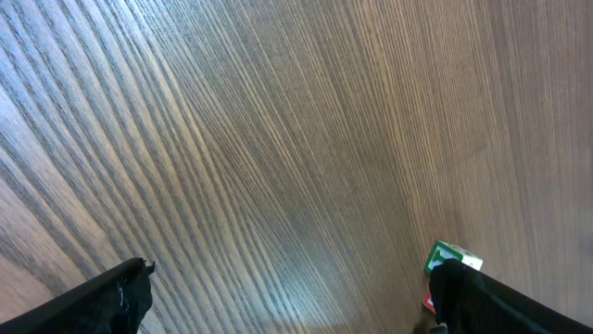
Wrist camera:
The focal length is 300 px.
| lateral correction for the green-and-white cube | Right by 13 cm. |
| the green-and-white cube forward distance from tips along the tool axis | 14 cm. |
